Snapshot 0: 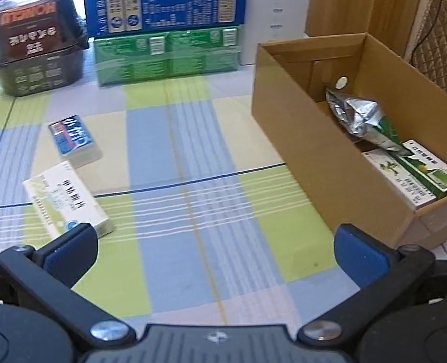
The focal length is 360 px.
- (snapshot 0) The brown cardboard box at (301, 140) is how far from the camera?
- Estimated at 44.7 cm.
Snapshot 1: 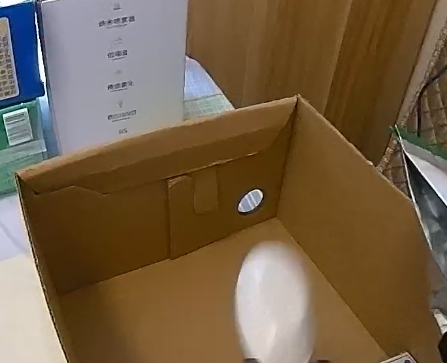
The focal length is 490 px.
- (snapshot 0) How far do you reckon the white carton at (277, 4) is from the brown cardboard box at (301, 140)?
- ~32.0 cm
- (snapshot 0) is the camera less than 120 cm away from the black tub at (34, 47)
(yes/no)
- Yes
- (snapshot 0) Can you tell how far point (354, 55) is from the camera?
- Point (354, 55) sits about 56.9 cm away.
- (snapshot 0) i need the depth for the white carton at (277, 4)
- That's 61.1 cm.
